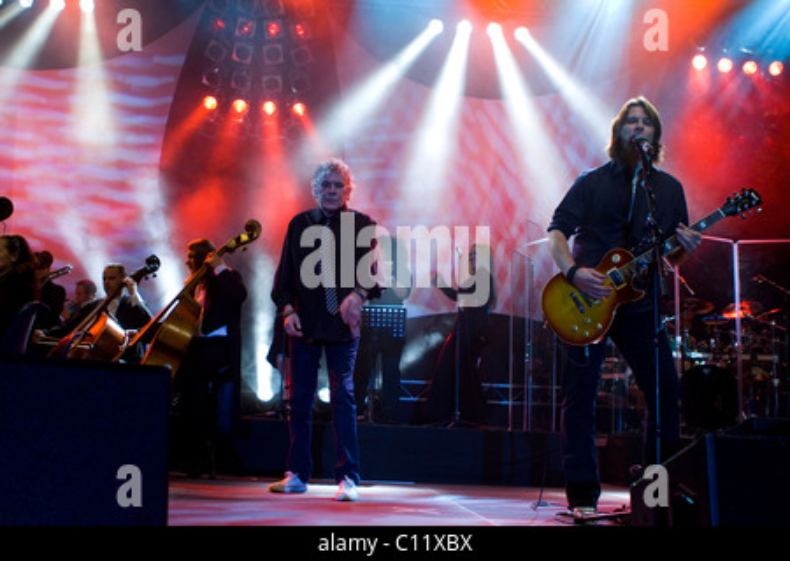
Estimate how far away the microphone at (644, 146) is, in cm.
317.8
